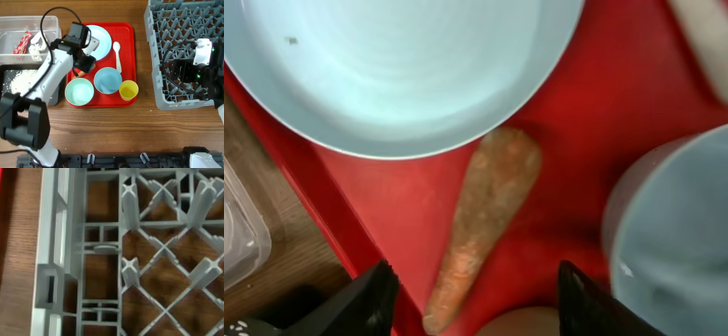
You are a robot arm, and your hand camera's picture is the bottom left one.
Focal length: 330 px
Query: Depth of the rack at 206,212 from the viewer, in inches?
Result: 10.2 inches
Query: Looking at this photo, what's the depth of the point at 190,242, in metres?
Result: 0.306 metres
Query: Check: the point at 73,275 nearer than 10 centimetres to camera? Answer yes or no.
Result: no
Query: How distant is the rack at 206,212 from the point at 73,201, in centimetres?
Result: 10.7 centimetres
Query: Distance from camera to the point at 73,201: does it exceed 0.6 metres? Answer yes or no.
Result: no
